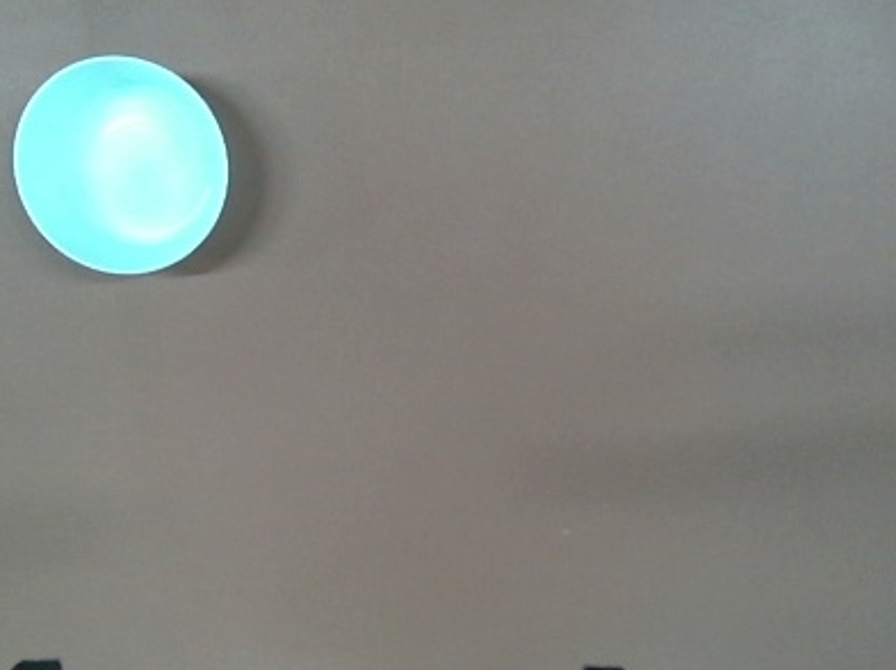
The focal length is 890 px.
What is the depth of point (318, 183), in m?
0.534
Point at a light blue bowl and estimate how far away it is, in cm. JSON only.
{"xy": [117, 144], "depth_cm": 52.6}
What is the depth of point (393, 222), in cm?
53.9
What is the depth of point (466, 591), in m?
0.596
